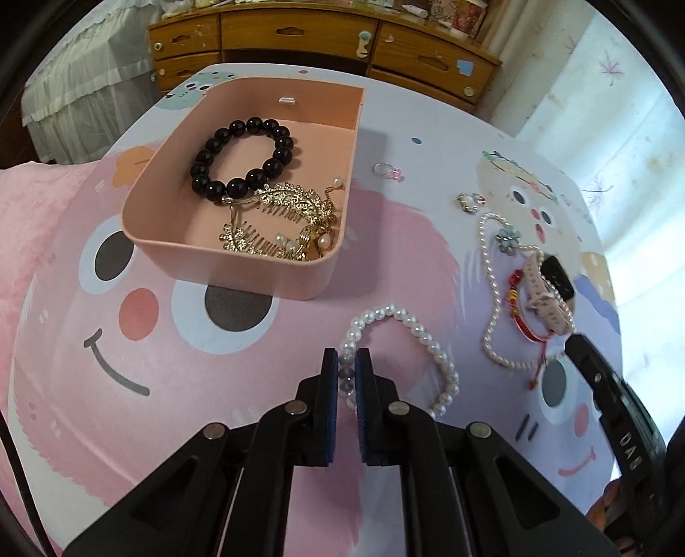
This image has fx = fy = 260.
the point at x=148, y=405 camera depth ... 112 mm
distance from camera to the point at x=474, y=398 ... 143 mm
camera-to-point at x=175, y=258 distance ... 114 mm
depth to the point at x=210, y=133 ... 175 mm
depth at the point at x=386, y=217 ... 183 mm
range the point at x=474, y=398 to the point at x=200, y=208 ... 224 mm
the point at x=200, y=208 range from camera ... 161 mm
distance from camera to the point at x=236, y=176 ... 176 mm
